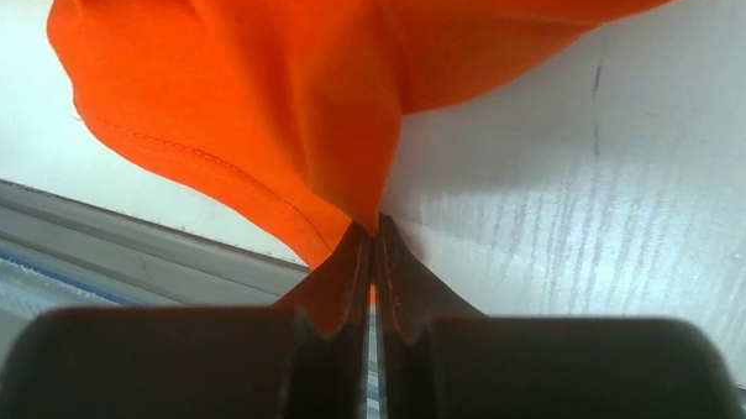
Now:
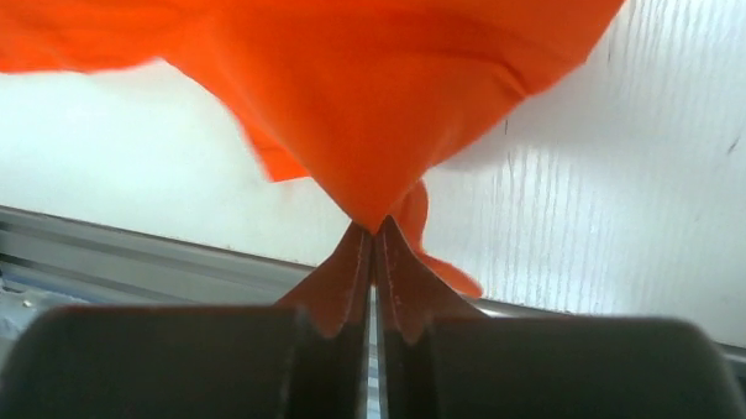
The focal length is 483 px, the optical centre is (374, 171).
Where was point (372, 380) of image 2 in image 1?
moved
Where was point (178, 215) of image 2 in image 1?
[119, 186]
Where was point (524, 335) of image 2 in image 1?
on the gripper
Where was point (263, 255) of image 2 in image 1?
[227, 242]
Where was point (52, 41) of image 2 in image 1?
out of view
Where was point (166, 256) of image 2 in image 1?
[115, 233]
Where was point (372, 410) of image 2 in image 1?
moved
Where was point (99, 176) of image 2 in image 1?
[19, 131]
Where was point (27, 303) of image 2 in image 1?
out of view
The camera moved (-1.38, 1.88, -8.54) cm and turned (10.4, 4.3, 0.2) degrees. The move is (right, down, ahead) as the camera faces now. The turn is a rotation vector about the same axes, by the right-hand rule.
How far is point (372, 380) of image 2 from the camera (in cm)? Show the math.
In image 1: it moved, so can't triangulate
Depth ~ 9.0 cm
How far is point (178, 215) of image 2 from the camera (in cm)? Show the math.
In image 1: (119, 186)
Lens distortion: small
Corrected for the turn = (119, 186) rotated by (-10.4, -4.3, -0.2) degrees = (64, 279)
Parallax in x = 64 - 178 = -114 px
Pixels from centre = 64 - 374 = -310 px
Depth = (focal length * move right - pixels from centre * move ahead) / parallax = (483 * (-1.38) - (-310) * (-8.54)) / (-114) = (-666.54 - 2647.4) / (-114) = -3313.94 / (-114) = 29.1 cm
